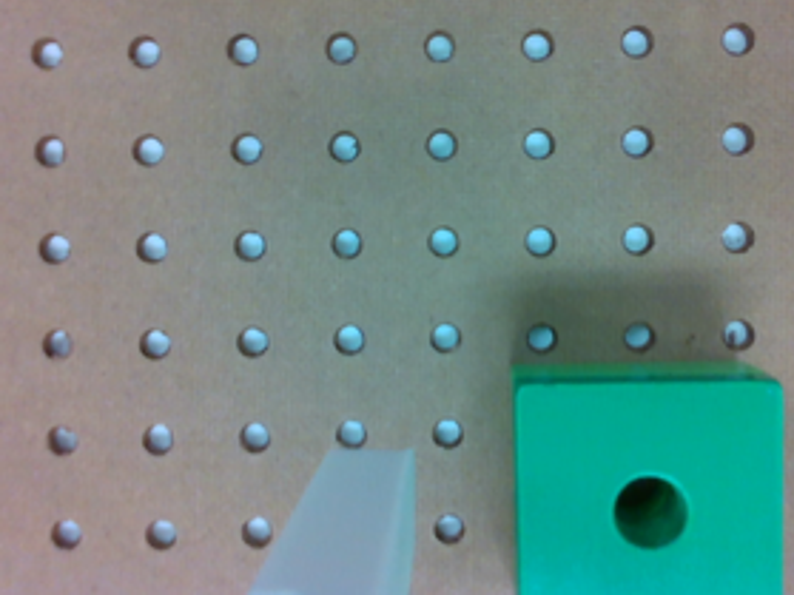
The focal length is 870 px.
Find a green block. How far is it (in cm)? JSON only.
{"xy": [650, 465], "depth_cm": 19.8}
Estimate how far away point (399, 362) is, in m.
0.228
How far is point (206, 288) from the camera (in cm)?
22.8
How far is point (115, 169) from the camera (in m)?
0.228
